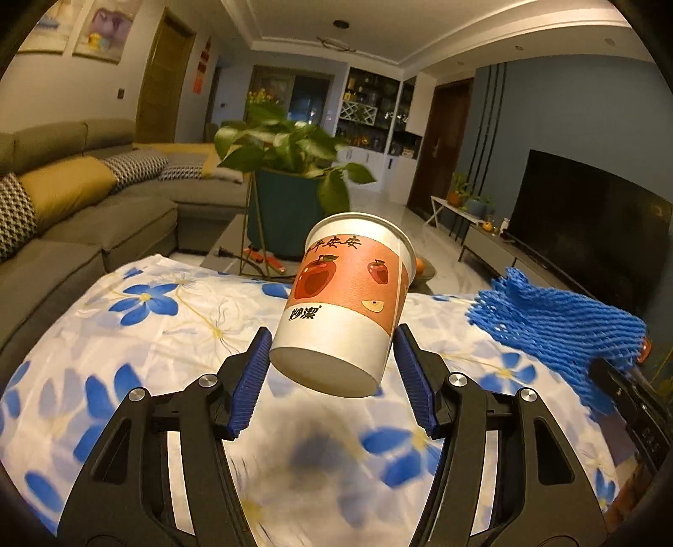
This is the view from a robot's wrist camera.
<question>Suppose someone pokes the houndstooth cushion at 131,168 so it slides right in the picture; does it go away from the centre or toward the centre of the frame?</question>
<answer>toward the centre</answer>
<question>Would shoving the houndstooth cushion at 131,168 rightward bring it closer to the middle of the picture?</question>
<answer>yes</answer>
